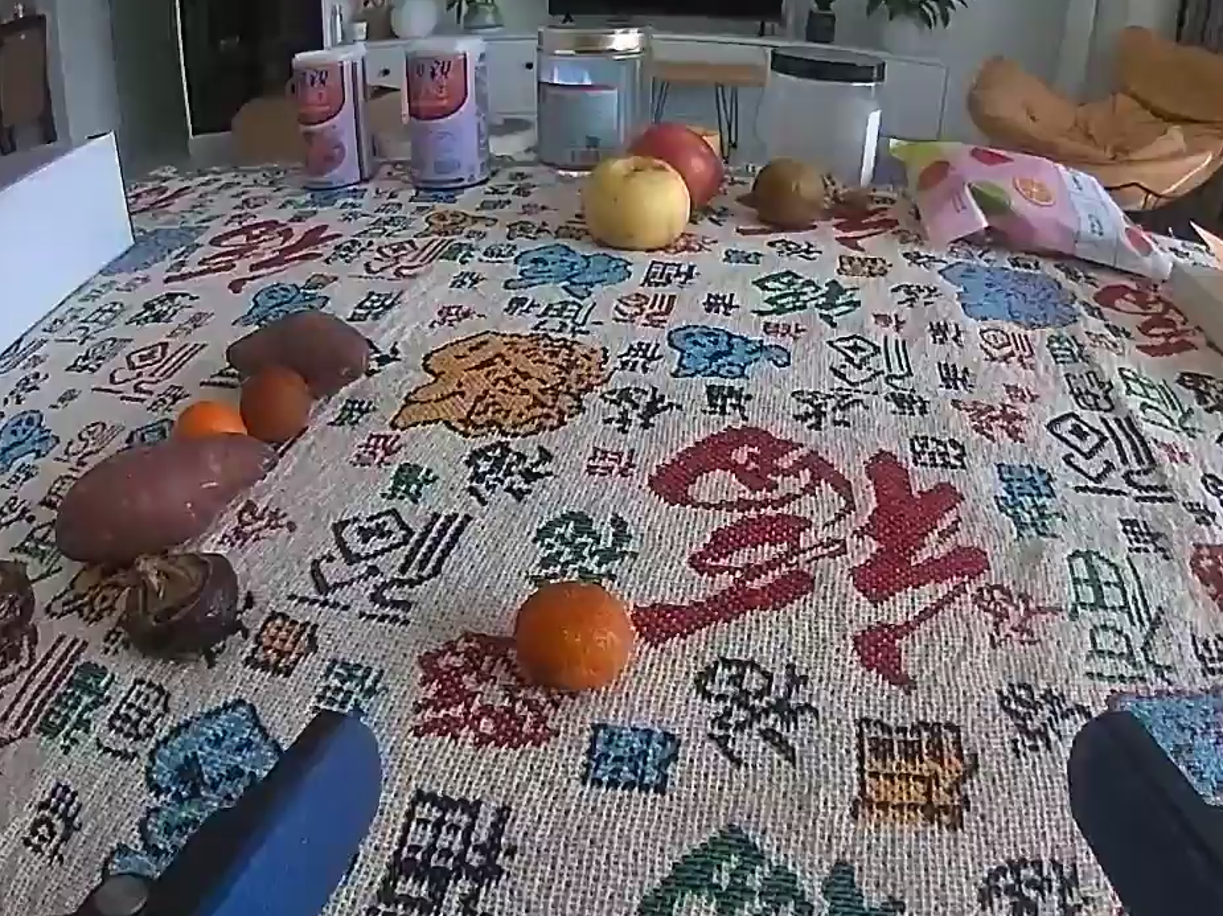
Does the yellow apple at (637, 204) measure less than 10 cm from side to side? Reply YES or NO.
YES

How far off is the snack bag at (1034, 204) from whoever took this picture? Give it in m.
0.513 m

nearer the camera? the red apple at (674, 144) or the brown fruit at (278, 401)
the brown fruit

